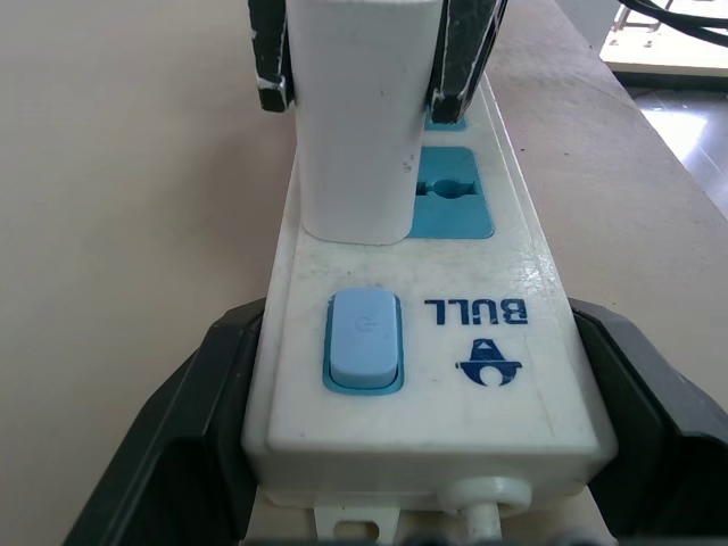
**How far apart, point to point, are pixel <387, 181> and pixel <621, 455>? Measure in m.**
0.060m

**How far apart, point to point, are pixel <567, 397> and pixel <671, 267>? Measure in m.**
0.089m

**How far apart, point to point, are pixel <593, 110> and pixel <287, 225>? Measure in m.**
0.163m

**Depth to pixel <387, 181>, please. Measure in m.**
0.085m

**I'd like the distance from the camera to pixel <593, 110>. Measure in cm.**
19.4cm

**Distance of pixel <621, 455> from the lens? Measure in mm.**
68mm

